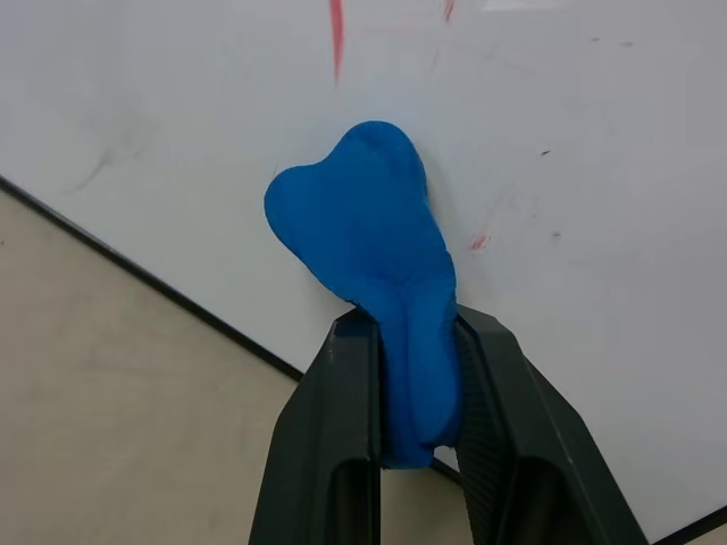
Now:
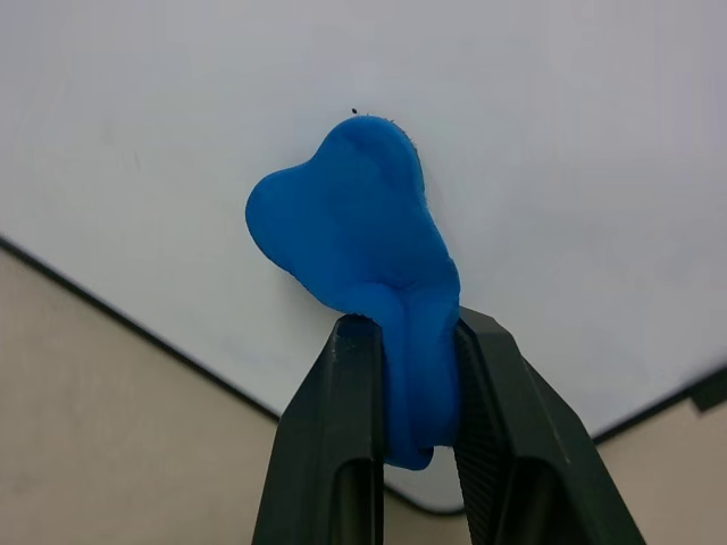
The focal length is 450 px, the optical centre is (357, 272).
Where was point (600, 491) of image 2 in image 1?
on the gripper
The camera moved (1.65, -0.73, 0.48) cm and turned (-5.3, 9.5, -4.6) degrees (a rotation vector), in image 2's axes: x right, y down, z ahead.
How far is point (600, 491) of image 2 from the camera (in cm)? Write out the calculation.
Match in image 1: it moves with the camera, so can't triangulate
Depth by eye ≈ 5.8 cm
